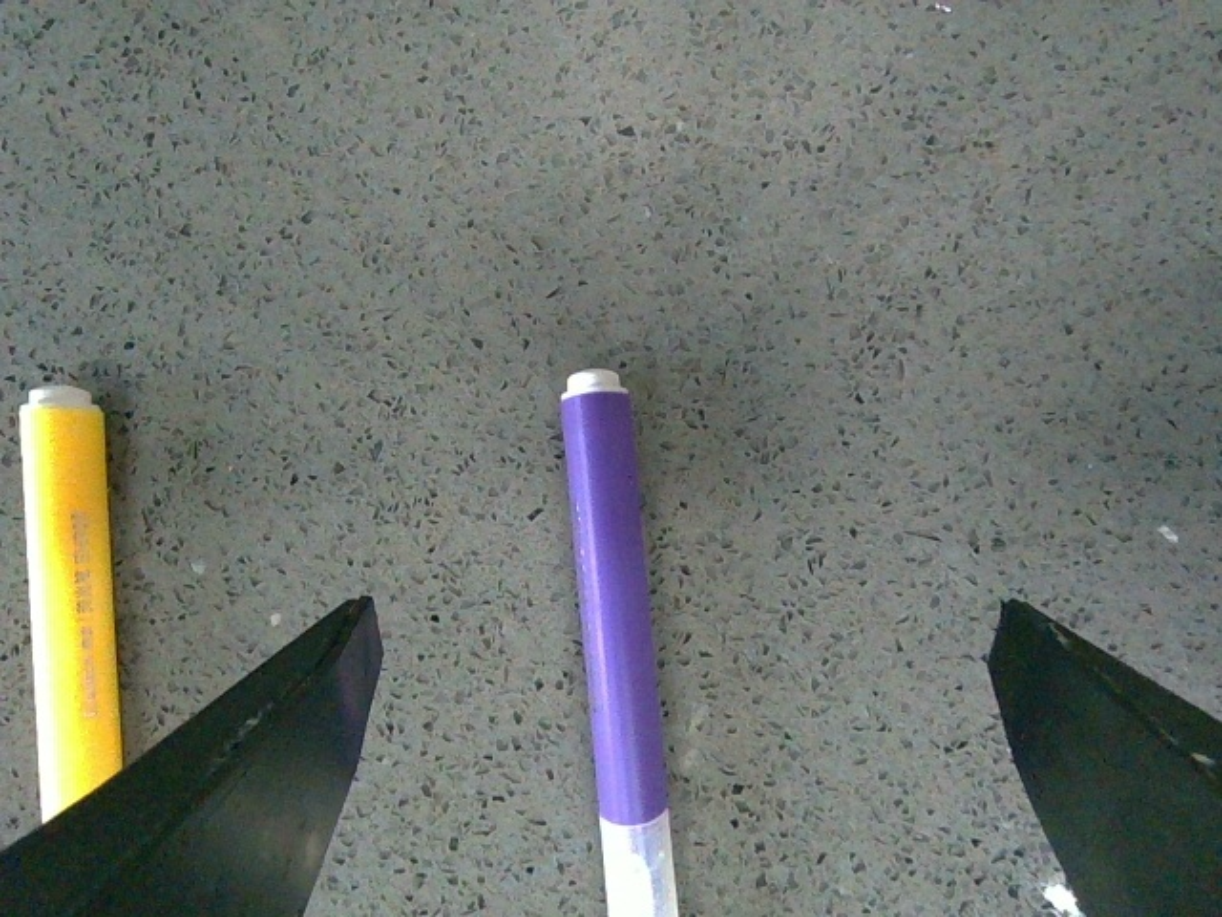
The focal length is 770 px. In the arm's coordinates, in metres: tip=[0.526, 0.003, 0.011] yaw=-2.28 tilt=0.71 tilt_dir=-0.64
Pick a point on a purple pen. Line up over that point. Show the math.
Purple pen: at (615, 619)
Going straight down, the gripper lands at: (665, 622)
Offset right in the image ≈ -0.011 m
Offset up in the image ≈ 0.000 m
Image right, in the arm's axes = (cos(yaw), sin(yaw)) = (cos(-2.28), sin(-2.28)) = (-0.651, -0.759)
Image up, in the arm's axes = (-sin(yaw), cos(yaw)) = (0.759, -0.651)
Move = offset right · image right + offset up · image up = -0.011 · (-0.651, -0.759) + 0.000 · (0.759, -0.651) = (0.007, 0.008) m
Goal = tip + move = (0.526, 0.003) + (0.007, 0.008) = (0.533, 0.011) m
Length of the move = √(0.007² + 0.008²) = 0.011 m
Lined up before the move (within 0.02 m)? 0.011 < 0.02, so yes
